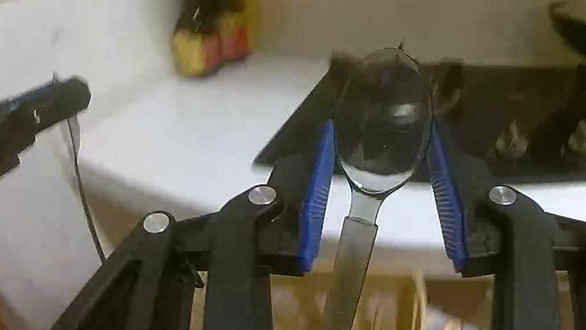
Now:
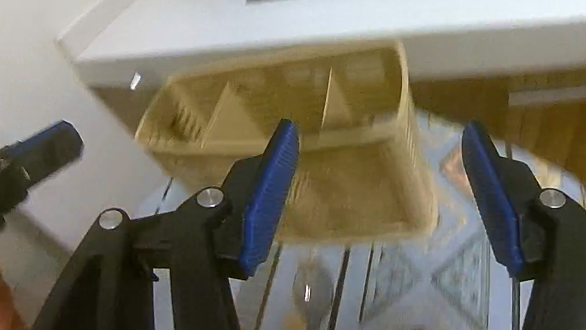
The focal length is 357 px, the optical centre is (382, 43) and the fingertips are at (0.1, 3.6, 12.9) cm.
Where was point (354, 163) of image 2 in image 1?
out of view
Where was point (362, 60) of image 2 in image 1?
[379, 294]
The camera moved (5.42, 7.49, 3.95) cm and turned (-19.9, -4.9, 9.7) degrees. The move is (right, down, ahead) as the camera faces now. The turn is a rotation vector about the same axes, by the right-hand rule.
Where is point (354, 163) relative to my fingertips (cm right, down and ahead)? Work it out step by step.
Same point in image 1: out of view, so can't triangulate
Depth ≈ 17.9 cm
Right of the camera ≈ -1.5 cm
Down from the camera ≈ 6.3 cm
From the fingertips = (right, down, depth) − fingertips = (-1.5, 6.3, 17.9) − (0.1, 3.6, 12.9) = (-1.6, 2.7, 5.0) cm
If I closed now, would that point be between the fingertips? no
